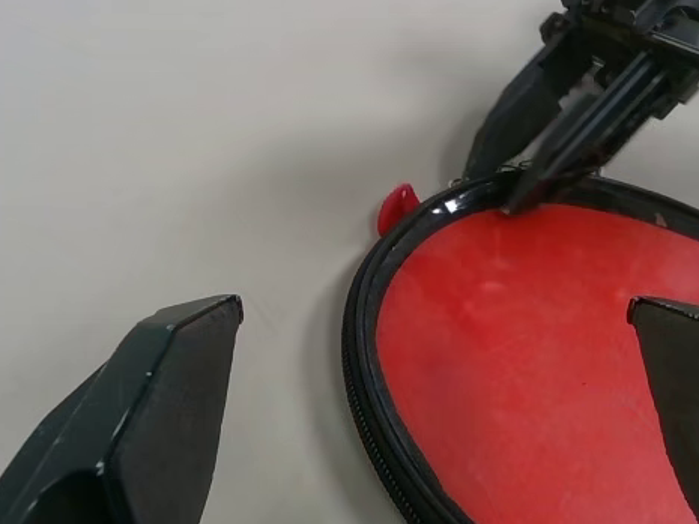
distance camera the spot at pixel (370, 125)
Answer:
Roughly 11.3 inches.
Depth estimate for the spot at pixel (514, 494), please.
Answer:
Roughly 6.5 inches.
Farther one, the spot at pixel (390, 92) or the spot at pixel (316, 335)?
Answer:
The spot at pixel (390, 92).
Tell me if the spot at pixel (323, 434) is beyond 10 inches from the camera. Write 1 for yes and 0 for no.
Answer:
0
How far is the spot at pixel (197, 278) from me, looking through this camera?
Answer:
Roughly 8.8 inches.
